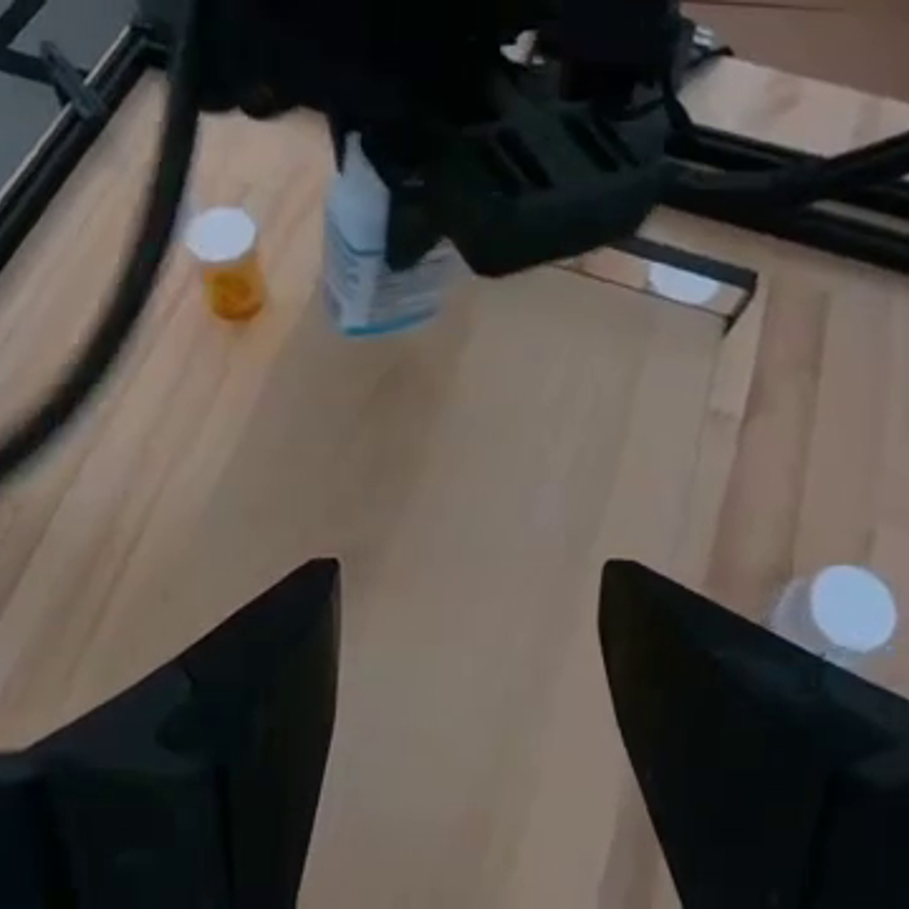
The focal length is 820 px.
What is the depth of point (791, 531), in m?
0.516
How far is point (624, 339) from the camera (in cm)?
39.4
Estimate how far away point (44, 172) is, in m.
0.608
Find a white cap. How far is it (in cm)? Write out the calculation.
Pixel: (852, 604)
Endpoints: (811, 609), (895, 609)
Size in pixels = 895 - 811 = 84 px
Real size ≈ 4.1 cm
Depth = focal length * real size / size in pixels = 820 * 4.1 / 84 = 40.0 cm
